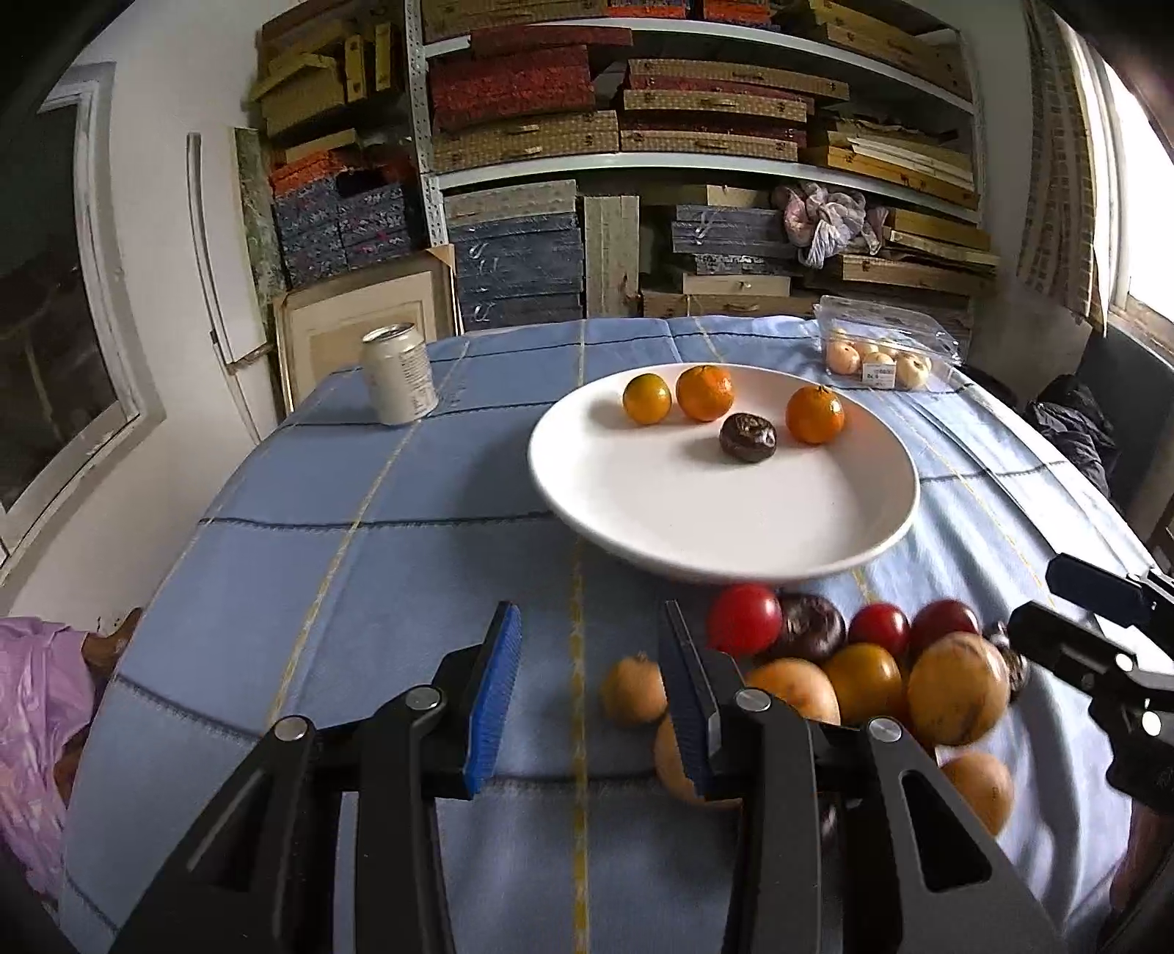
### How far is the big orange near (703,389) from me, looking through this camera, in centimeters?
32.9cm

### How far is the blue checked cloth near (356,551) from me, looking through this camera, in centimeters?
26.6cm

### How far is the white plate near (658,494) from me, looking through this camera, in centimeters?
28.2cm

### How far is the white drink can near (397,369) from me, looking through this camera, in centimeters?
37.0cm

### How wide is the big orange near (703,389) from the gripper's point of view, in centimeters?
4.6cm

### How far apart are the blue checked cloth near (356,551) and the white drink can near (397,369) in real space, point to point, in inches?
7.3in

